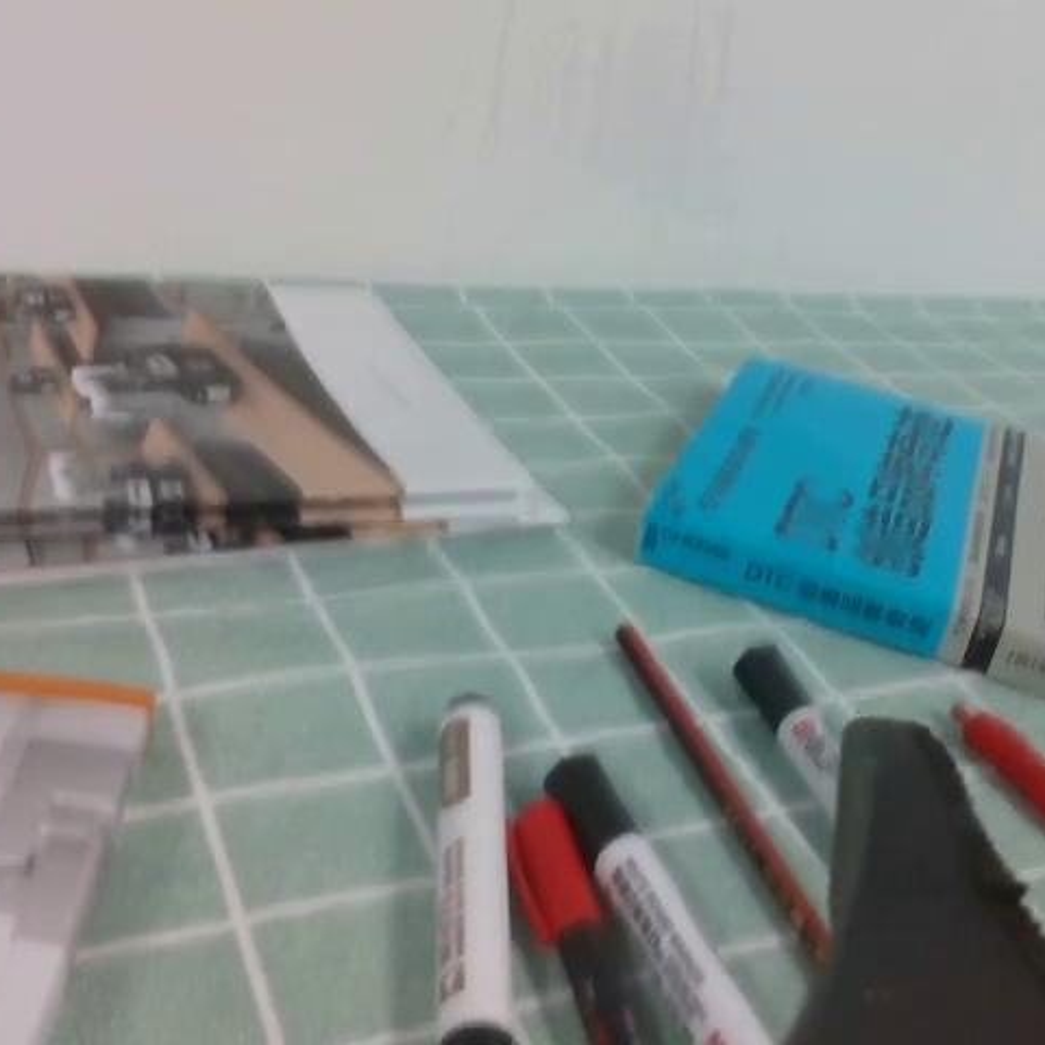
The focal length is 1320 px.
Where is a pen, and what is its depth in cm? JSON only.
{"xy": [708, 1002], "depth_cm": 25.4}
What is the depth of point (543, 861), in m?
0.283
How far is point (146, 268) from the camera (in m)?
0.549
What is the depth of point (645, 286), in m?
0.651
